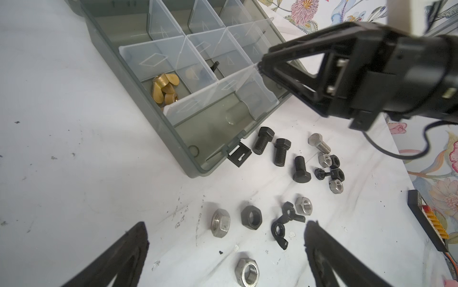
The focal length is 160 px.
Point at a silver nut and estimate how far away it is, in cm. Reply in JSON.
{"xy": [247, 270], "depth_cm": 17.9}
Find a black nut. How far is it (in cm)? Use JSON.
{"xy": [250, 223], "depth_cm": 19.3}
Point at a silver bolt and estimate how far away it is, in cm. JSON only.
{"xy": [315, 139], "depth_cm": 31.9}
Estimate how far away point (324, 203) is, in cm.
29.0
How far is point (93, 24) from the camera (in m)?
0.149
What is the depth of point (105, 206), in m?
0.147
